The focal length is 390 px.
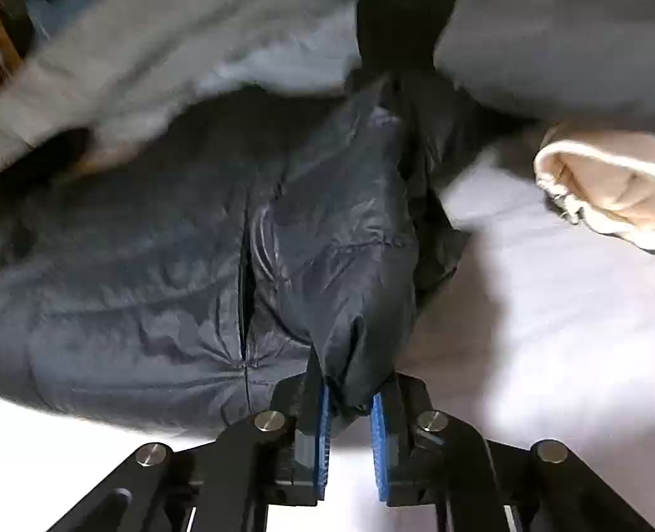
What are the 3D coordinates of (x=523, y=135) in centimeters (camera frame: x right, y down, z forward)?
(15.2, -10.0, 26.3)

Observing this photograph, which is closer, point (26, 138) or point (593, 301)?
point (593, 301)

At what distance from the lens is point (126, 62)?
56.3 cm

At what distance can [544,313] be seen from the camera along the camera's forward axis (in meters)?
0.170

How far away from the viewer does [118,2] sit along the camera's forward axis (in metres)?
0.583

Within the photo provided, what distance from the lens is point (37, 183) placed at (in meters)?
0.506

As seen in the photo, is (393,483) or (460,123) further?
(460,123)

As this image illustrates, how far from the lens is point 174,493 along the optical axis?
0.214 ft

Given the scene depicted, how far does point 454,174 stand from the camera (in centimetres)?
25.6

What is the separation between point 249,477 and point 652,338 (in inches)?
7.23

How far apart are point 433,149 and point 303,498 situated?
20.1 cm

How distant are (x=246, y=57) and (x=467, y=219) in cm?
41.9

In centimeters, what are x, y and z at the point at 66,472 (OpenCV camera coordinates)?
(-16.6, 13.3, 17.9)

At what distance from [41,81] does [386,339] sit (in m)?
0.931

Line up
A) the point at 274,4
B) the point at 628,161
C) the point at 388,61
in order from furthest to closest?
the point at 274,4 → the point at 388,61 → the point at 628,161

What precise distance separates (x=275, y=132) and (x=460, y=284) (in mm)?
226

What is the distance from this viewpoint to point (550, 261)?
18.7 cm

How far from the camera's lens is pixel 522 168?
9.44 inches

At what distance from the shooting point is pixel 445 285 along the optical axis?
202 mm

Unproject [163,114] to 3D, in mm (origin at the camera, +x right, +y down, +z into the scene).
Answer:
(-264, -237, 550)

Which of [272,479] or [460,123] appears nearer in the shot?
[272,479]

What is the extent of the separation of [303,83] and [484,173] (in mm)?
299

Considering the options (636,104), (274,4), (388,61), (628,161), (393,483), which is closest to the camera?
(393,483)
